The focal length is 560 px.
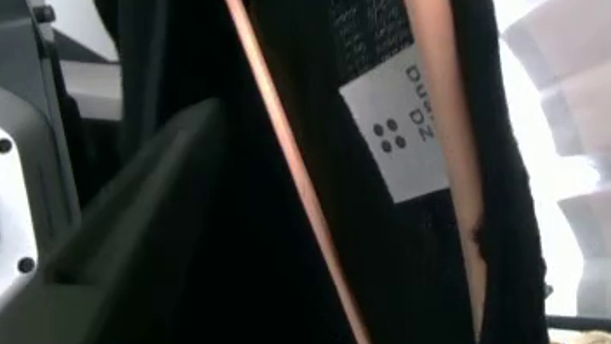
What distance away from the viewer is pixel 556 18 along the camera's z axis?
111.0 centimetres

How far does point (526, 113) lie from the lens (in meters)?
1.22

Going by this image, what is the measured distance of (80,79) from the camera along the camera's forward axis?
0.74 meters

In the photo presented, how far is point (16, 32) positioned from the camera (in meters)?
0.32

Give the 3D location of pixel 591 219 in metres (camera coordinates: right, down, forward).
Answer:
(0.594, 0.102, 1.110)

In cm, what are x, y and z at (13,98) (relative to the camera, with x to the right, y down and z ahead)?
(-15.1, -3.9, 30.8)

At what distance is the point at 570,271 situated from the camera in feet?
3.86

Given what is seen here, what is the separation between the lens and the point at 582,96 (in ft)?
3.55

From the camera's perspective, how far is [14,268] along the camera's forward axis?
29.0 cm

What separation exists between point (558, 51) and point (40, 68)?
1070 mm

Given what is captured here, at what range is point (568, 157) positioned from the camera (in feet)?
3.76

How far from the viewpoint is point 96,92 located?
742 millimetres

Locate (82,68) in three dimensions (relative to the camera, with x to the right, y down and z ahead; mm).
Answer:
(-286, -136, 754)
